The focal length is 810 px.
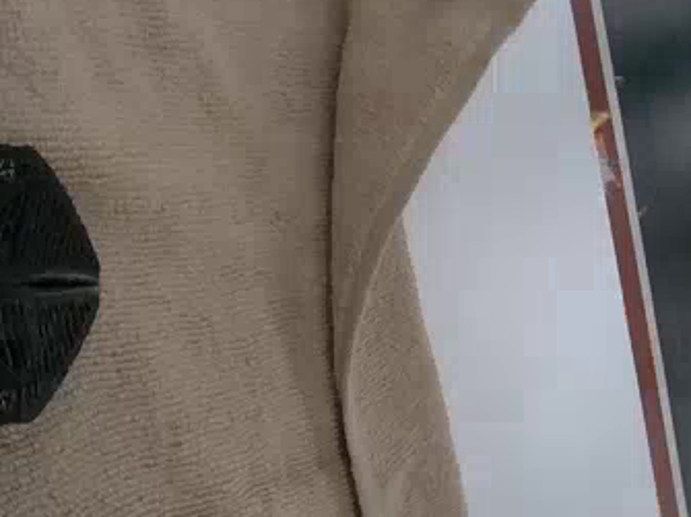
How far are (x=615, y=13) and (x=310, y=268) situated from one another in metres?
3.065

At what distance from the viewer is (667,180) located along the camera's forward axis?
3.390 m

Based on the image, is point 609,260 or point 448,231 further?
point 609,260

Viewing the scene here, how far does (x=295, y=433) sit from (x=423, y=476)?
72mm

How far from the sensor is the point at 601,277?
0.488 meters

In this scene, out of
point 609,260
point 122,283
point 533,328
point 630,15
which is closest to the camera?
point 122,283

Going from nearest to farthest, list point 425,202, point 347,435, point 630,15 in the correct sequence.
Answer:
point 347,435 → point 425,202 → point 630,15

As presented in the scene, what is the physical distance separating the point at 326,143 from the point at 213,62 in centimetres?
5.5

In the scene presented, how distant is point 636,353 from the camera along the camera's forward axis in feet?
9.607

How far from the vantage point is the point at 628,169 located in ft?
9.813

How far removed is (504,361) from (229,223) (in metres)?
0.184

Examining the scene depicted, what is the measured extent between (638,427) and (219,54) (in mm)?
385

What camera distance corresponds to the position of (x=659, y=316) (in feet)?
10.321

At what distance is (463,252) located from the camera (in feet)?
1.206

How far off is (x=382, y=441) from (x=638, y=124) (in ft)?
10.229

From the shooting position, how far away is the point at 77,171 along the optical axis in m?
0.216

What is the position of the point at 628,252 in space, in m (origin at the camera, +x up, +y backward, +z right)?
(0.022, -2.923, 1.025)

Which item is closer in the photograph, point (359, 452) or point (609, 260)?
point (359, 452)

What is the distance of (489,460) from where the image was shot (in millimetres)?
371

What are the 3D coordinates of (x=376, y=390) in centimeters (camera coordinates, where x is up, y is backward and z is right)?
(-4.9, -29.8, 1.1)

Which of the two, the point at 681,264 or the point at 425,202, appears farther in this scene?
the point at 681,264

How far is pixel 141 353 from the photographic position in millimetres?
226

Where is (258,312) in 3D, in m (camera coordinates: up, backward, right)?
(-0.017, -0.263, -0.028)
